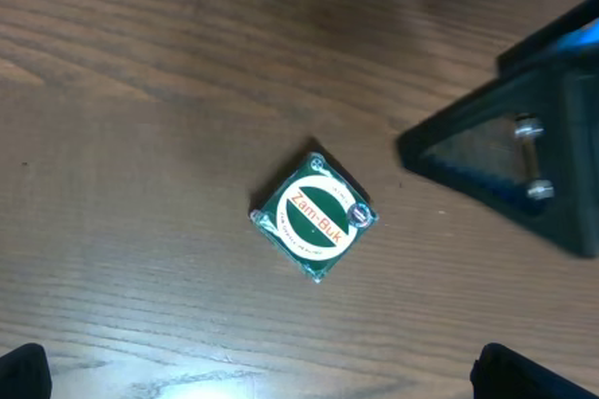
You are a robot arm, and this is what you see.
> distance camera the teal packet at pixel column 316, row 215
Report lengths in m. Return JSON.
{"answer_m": 0.291}
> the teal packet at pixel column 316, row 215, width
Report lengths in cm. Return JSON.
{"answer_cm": 6.2}
